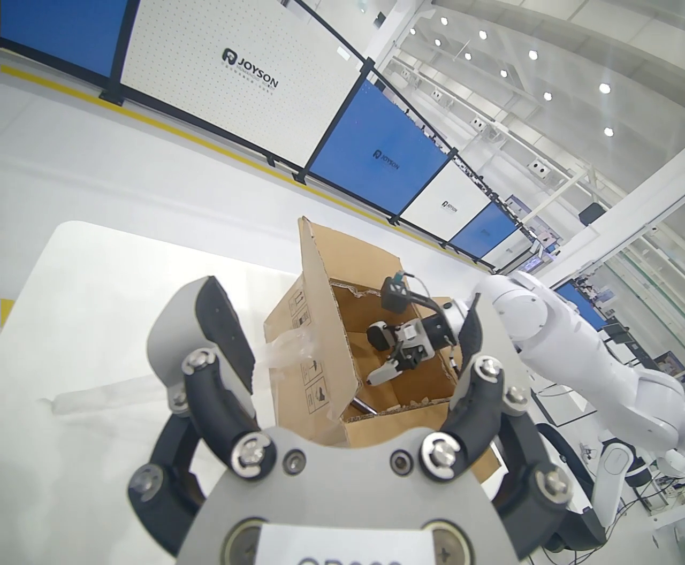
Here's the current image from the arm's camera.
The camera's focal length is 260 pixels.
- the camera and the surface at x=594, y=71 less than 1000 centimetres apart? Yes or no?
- Yes
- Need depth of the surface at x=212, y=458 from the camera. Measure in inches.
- Roughly 12.6 inches
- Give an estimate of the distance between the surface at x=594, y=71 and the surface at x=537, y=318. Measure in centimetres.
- Roughly 853.9 centimetres
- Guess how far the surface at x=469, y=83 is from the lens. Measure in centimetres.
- Roughly 669.7 centimetres
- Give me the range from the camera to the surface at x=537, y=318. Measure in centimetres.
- Roughly 34.9 centimetres
